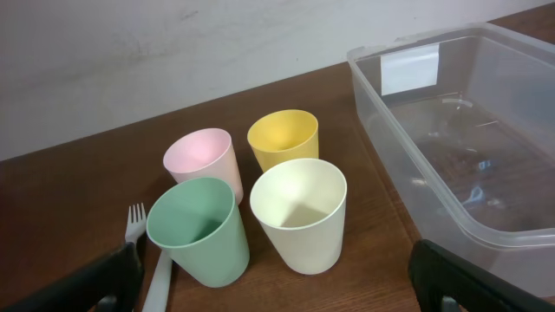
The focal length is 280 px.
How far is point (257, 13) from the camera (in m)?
0.53
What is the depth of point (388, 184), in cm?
31.9
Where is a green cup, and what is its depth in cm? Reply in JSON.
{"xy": [199, 230], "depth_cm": 29.3}
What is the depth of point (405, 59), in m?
0.39
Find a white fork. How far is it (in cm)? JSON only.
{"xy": [134, 223], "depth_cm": 35.2}
